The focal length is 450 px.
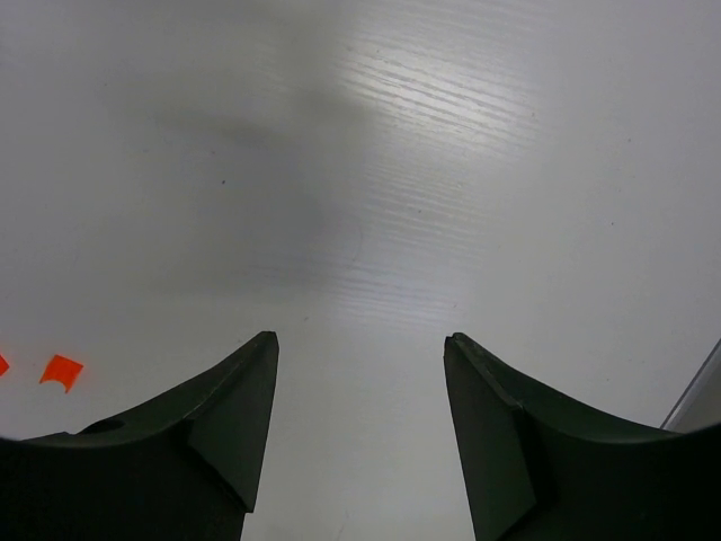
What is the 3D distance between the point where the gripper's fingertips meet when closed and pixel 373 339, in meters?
0.120

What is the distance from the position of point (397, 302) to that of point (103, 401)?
19.0 cm

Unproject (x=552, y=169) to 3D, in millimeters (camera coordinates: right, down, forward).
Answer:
(97, -56, 232)

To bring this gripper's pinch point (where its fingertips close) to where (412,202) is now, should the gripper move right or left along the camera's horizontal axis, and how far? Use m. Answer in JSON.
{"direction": "right", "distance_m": 0.026}

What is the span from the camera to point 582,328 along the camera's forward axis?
28.0 centimetres

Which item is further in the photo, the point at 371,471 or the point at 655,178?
the point at 371,471

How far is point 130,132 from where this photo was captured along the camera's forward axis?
20.4cm

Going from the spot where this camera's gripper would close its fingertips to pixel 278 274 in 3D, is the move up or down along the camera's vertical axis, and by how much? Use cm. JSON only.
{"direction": "up", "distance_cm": 2.2}

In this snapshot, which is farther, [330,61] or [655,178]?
[655,178]

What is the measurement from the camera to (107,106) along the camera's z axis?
0.198 meters

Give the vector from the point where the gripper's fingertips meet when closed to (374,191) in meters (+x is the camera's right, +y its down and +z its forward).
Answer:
(0.006, -0.065, 0.079)

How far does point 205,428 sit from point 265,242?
16.2 cm

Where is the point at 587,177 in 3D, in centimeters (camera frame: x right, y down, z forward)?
(11.7, -5.3, 23.6)

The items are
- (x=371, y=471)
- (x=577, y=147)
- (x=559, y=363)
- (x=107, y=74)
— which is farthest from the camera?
(x=371, y=471)

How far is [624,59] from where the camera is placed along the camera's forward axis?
0.693 ft

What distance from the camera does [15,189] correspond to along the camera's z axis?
21.0 centimetres

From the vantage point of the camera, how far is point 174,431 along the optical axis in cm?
7.1

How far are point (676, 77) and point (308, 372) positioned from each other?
9.99 inches

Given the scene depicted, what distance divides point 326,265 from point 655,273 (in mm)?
199

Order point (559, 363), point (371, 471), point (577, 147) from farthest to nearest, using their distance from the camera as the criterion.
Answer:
point (371, 471)
point (559, 363)
point (577, 147)

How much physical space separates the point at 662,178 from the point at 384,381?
198 mm

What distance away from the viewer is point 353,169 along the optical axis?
8.74 inches

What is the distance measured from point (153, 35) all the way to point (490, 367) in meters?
0.193

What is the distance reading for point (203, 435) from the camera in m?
0.080

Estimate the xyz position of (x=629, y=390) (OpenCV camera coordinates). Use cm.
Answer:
(18.3, 8.0, 30.9)

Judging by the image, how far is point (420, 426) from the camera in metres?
0.304

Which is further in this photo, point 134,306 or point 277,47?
point 134,306
